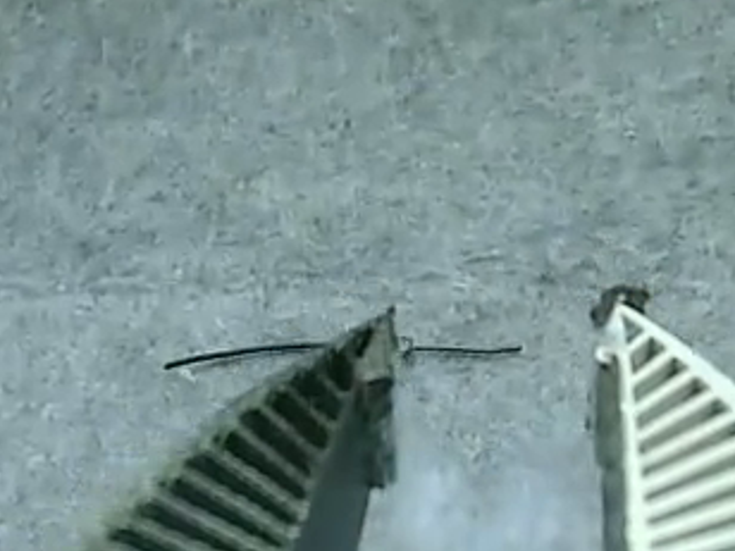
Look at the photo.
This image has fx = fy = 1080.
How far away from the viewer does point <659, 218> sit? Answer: 30.4 centimeters
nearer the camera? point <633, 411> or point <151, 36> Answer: Point <633, 411>
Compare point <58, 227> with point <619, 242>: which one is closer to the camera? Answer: Point <619, 242>
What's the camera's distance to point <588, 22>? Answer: 31.8 centimeters
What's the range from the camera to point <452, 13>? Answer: 33.2 centimeters
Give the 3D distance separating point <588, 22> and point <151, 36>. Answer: 14.7 centimeters
